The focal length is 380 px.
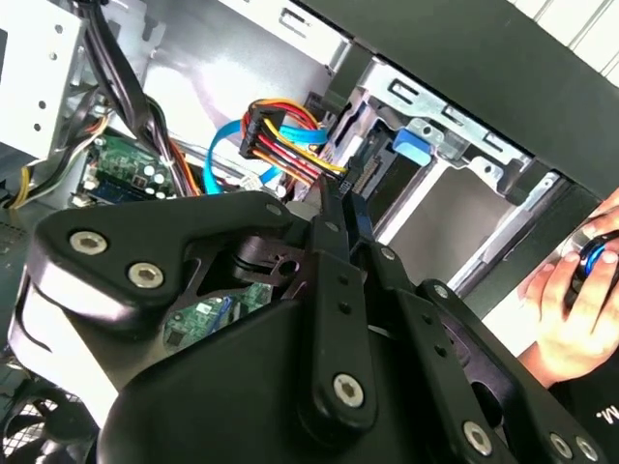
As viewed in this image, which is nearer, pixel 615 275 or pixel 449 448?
pixel 449 448

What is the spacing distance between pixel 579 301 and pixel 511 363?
0.342m

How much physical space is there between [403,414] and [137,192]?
303 millimetres

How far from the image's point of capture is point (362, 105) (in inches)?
7.99

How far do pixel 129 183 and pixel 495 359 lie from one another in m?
0.309

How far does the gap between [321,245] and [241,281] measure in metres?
0.026

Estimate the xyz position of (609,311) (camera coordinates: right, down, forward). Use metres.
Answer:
(0.281, 0.077, 0.353)

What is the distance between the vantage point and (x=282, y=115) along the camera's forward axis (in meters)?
0.177

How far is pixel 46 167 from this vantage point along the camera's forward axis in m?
0.318

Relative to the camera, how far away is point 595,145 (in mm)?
154

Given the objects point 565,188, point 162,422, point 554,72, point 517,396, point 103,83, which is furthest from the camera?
point 103,83

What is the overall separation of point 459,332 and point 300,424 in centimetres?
6.3

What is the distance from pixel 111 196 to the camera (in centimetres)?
30.1

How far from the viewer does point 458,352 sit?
108 millimetres

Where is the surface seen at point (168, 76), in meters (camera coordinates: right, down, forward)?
(-0.109, -0.119, 0.297)

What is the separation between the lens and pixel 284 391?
67 mm

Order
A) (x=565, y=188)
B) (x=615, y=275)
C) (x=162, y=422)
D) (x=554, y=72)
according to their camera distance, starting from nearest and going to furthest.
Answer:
(x=162, y=422) < (x=554, y=72) < (x=565, y=188) < (x=615, y=275)

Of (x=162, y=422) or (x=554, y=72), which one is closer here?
(x=162, y=422)

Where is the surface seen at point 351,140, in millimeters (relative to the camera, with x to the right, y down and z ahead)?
(20, -42, 179)

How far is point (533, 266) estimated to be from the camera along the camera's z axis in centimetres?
18.2

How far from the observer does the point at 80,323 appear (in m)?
0.067

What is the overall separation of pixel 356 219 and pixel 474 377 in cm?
6.6

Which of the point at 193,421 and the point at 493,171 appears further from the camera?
the point at 493,171
